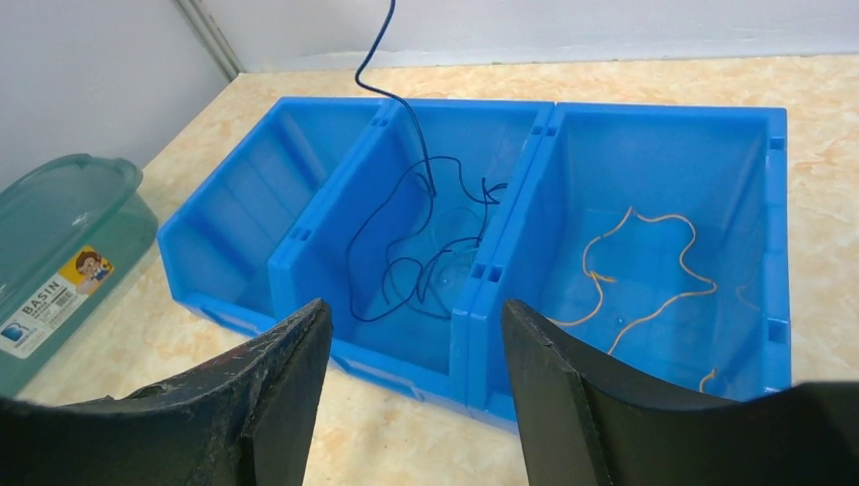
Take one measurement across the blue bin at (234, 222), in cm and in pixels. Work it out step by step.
Physical size ≈ 24.3 cm
Edge pixels: (197, 313), (309, 98)
Size in the image = √((309 − 197)² + (313 − 98)²) = 242 px
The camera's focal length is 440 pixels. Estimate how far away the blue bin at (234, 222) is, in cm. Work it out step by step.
Distance = focal length × physical size ÷ size in the image = 440 × 24.3 ÷ 242 = 44.2 cm
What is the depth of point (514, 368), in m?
0.129
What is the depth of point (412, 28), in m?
0.674
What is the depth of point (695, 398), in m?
0.067
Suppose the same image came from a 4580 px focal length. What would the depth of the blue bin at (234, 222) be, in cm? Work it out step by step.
Distance = focal length × physical size ÷ size in the image = 4580 × 24.3 ÷ 242 = 459.9 cm
